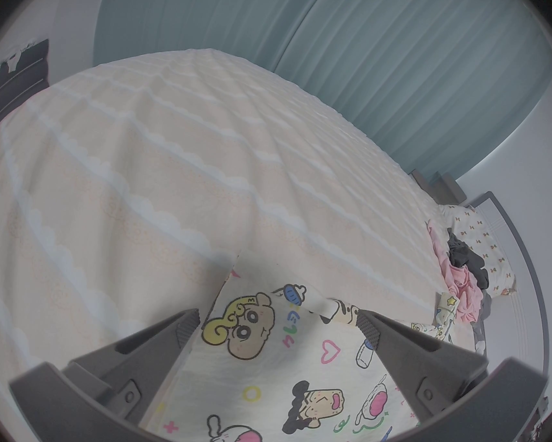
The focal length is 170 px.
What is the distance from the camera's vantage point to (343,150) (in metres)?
0.402

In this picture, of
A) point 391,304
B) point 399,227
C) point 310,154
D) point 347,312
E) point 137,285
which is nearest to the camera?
point 137,285

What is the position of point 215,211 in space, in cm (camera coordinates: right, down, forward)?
(-5.3, -0.8, 14.2)

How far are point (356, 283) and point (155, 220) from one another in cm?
20.6

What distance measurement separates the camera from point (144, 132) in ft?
0.497

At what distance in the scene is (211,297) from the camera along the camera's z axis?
10.3 cm

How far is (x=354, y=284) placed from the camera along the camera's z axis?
0.559ft

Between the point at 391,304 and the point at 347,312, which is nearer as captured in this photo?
the point at 347,312

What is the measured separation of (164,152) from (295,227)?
16.0 centimetres

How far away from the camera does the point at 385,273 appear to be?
212mm

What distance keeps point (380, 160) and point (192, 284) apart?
0.750 meters

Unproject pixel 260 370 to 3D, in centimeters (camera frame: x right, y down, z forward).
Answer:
(-1.0, 9.9, 8.7)

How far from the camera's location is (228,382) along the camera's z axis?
0.245ft

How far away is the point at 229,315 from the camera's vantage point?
95 millimetres

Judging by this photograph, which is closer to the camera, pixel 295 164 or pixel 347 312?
pixel 347 312

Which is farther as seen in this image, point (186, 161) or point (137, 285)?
point (186, 161)

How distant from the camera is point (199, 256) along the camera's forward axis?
0.378 ft

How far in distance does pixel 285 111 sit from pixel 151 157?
336 millimetres

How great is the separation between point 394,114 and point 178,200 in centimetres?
131.0

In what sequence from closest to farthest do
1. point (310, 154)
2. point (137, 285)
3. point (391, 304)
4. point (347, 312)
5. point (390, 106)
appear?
point (137, 285), point (347, 312), point (391, 304), point (310, 154), point (390, 106)

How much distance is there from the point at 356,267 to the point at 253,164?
0.579 ft

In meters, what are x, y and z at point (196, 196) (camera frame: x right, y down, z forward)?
(-0.071, -0.022, 0.141)

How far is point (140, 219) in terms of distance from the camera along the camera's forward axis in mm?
108
